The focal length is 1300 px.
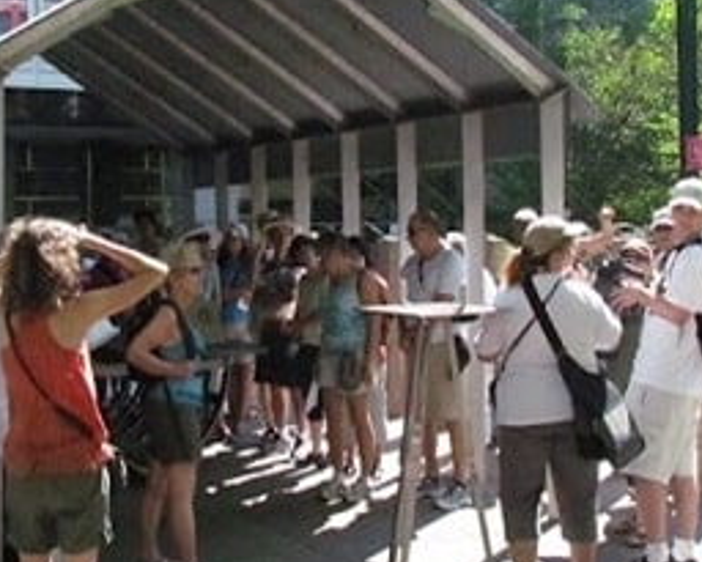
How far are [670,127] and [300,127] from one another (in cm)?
759

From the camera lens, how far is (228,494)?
27.0 feet

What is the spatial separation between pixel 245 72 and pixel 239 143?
71.8 inches

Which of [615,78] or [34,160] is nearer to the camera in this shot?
[615,78]

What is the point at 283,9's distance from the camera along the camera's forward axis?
25.9ft

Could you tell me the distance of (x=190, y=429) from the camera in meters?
5.96

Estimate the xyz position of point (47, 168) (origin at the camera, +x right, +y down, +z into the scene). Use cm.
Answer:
(-710, -263, 3014)

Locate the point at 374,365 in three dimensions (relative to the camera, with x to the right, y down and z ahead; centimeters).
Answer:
(14, 52, 804)

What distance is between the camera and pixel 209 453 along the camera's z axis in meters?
9.69

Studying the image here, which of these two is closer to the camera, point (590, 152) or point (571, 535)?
point (571, 535)

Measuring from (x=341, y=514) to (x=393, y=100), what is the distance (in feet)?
9.49

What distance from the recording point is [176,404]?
19.4 feet

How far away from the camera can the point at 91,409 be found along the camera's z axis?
4.26 metres

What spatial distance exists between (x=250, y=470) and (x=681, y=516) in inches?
142

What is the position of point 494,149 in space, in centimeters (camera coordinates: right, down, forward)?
(89, -82, 817)

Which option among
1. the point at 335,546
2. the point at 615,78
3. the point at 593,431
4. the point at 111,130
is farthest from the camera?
the point at 111,130

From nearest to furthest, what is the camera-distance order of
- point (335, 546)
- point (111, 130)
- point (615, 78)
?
point (335, 546) → point (615, 78) → point (111, 130)

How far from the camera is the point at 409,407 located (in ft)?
18.3

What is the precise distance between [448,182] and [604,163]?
397cm

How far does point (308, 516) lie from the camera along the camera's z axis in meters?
7.61

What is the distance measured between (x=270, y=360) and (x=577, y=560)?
11.6 feet

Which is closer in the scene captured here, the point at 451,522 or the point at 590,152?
the point at 451,522

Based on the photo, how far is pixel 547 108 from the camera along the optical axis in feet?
24.6
